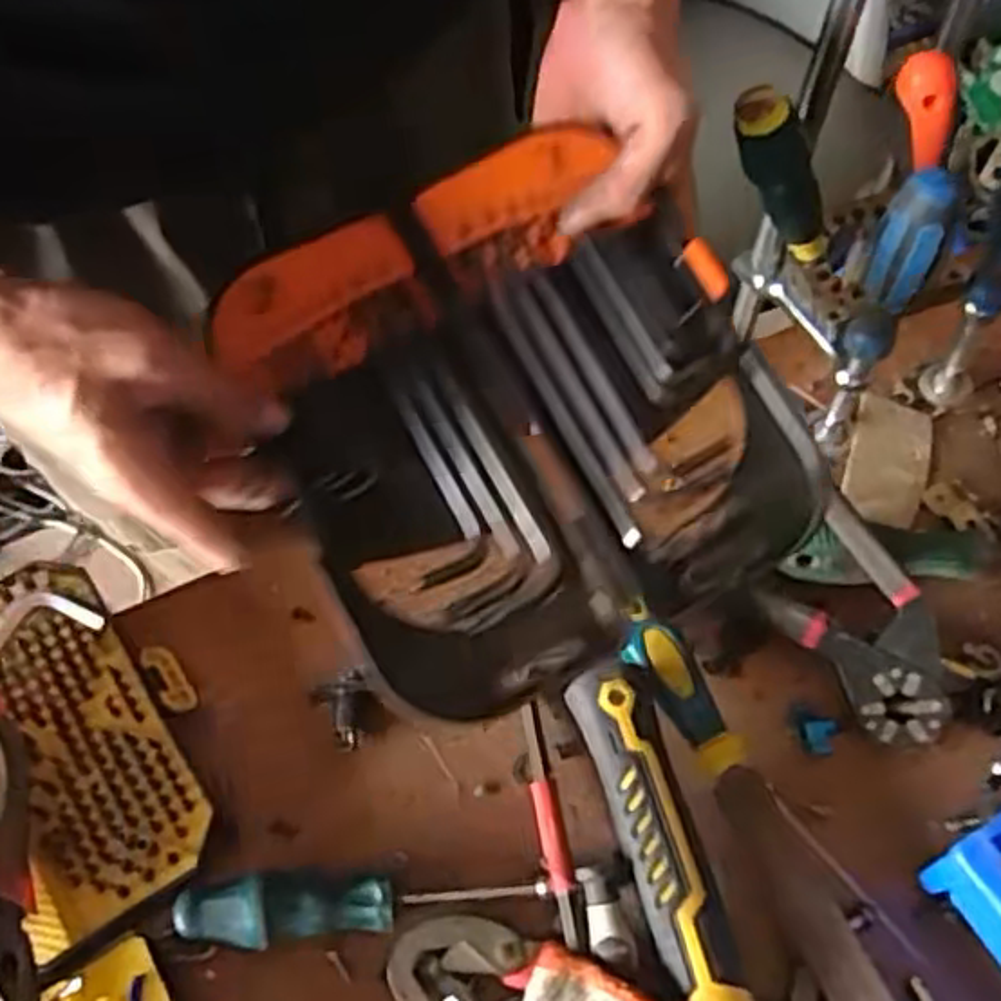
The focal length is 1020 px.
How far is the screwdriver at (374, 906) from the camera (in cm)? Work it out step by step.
Edge pixels: (171, 918), (546, 887)
Physical size across the line of sight ≈ 16.1 cm
Size in the image = √((546 - 171)² + (918 - 887)²) = 376 px
Depth = focal length · physical size / size in the image = 1020 · 16.1 / 376 = 43.7 cm
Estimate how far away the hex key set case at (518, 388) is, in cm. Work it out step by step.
Edge pixels: (377, 215), (601, 663)
Physical size across the line of sight ≈ 20.9 cm
Size in the image = √((601 - 377)² + (663 - 215)²) = 501 px
Depth = focal length · physical size / size in the image = 1020 · 20.9 / 501 = 42.6 cm
